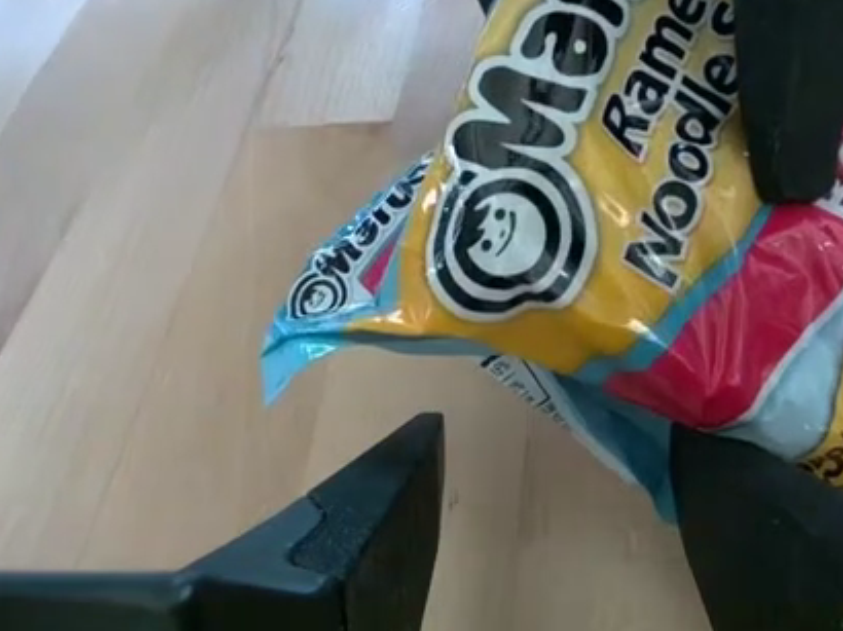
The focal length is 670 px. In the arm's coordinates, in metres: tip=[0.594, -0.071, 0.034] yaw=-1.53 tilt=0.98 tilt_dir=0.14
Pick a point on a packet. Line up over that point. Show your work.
Packet: pixel (693, 214)
Going straight down, the gripper lands at: (555, 436)
Gap right in the picture ≈ 0.023 m
Gap up in the picture ≈ 0.018 m
Picture right, in the arm's axes = (cos(yaw), sin(yaw)) = (cos(-1.53), sin(-1.53)) = (0.041, -0.999)
Picture up, in the arm's axes = (-sin(yaw), cos(yaw)) = (0.999, 0.041)
Move = gap right × picture right + gap up × picture up = 0.023 × (0.041, -0.999) + 0.018 × (0.999, 0.041) = (0.019, -0.022) m
Target = tip + move = (0.594, -0.071) + (0.019, -0.022) = (0.613, -0.093) m
Length of the move = √(0.019² + (-0.022)²) = 0.029 m
Lined up before moving (within 0.02 m)? 0.029 ≥ 0.02, so no
